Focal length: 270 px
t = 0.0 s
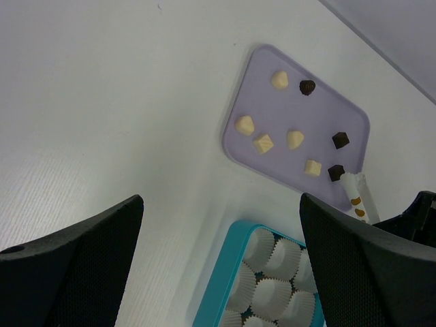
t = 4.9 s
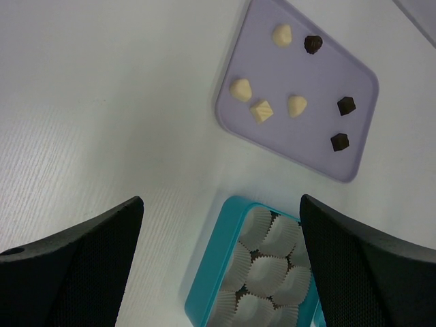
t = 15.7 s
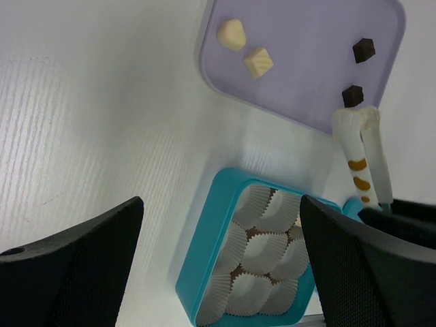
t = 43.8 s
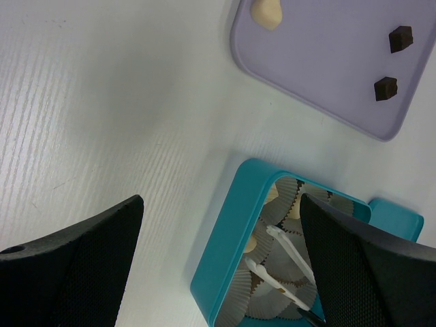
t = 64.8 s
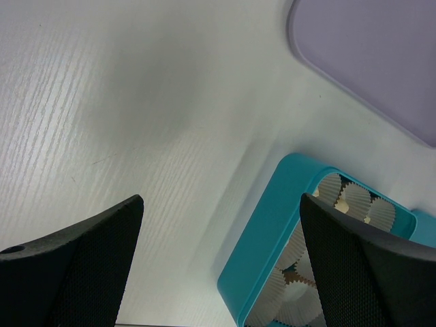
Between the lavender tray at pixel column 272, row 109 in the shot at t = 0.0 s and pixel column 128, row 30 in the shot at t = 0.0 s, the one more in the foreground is pixel column 128, row 30 in the shot at t = 0.0 s.
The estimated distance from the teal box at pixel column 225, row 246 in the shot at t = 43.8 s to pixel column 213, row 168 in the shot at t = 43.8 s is 8.3 centimeters.
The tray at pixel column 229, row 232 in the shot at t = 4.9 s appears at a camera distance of 34.2 centimeters.
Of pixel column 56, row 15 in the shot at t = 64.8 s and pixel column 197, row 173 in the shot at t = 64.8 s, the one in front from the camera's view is pixel column 56, row 15 in the shot at t = 64.8 s.
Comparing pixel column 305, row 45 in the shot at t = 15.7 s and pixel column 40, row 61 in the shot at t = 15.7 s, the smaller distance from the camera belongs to pixel column 40, row 61 in the shot at t = 15.7 s.
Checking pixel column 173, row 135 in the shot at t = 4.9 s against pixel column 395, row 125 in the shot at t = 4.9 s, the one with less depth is pixel column 173, row 135 in the shot at t = 4.9 s.
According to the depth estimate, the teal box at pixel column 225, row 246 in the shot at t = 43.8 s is 27.6 centimeters from the camera.
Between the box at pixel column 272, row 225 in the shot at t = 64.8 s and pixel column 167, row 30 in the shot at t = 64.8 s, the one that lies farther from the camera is the box at pixel column 272, row 225 in the shot at t = 64.8 s.
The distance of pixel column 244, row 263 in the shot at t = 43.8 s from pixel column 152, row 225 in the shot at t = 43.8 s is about 11.8 centimeters.
